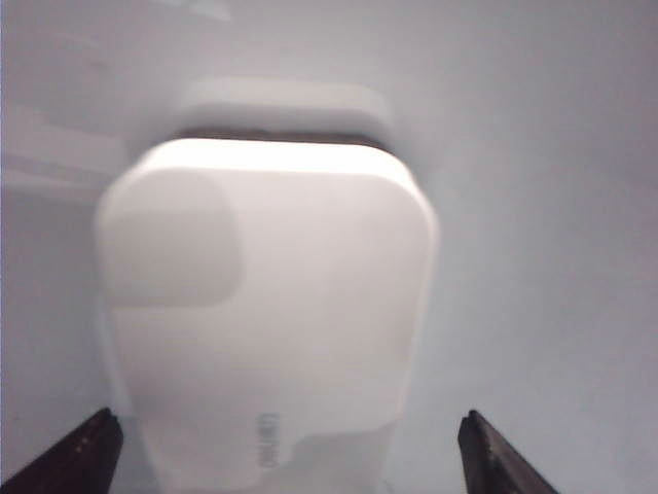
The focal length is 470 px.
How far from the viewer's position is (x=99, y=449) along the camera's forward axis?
8.5cm

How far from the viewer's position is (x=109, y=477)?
89mm

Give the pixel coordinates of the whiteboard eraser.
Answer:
[267, 319]

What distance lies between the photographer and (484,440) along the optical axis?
3.42 inches

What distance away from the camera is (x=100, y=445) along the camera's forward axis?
0.085 m
